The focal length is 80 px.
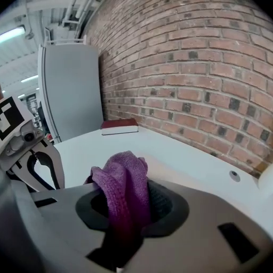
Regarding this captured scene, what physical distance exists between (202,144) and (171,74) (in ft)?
1.214

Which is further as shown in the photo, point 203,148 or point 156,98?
point 156,98

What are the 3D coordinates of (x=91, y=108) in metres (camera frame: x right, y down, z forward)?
(-0.459, -0.292, 0.743)

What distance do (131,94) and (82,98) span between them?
0.494 meters

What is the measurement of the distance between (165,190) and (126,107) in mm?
641

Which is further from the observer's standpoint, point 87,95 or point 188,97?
point 87,95

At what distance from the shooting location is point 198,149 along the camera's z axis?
34.3 cm

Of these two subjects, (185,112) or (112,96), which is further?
(112,96)

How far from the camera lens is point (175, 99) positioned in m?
0.353

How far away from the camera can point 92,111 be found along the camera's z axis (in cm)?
76.0

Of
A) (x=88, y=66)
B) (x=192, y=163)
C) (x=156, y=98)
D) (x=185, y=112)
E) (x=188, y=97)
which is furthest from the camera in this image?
(x=88, y=66)

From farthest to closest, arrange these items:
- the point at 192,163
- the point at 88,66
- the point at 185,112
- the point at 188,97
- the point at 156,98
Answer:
1. the point at 88,66
2. the point at 156,98
3. the point at 185,112
4. the point at 188,97
5. the point at 192,163

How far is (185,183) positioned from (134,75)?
0.626 metres

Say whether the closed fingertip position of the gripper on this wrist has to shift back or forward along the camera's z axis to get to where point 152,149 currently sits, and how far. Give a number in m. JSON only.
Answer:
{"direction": "forward", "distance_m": 0.237}

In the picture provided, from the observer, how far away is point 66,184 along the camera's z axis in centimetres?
17.8

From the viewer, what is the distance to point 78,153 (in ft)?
1.004

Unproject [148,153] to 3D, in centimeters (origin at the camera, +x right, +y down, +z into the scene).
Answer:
(4.9, 6.8, 32.2)

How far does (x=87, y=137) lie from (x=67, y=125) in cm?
42.4

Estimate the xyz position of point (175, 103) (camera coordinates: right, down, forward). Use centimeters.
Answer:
(19.2, -16.3, 35.9)

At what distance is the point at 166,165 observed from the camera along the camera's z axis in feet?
0.862

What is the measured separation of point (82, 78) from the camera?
1.853 feet

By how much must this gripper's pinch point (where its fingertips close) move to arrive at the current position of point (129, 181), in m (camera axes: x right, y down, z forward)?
(0.004, -0.002, -0.021)

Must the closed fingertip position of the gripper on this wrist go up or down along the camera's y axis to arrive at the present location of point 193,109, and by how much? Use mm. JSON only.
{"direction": "up", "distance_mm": 173}

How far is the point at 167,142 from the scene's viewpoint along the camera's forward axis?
39.1cm

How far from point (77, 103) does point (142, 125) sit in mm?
642

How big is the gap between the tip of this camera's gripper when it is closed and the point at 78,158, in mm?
290

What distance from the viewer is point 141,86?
465 millimetres
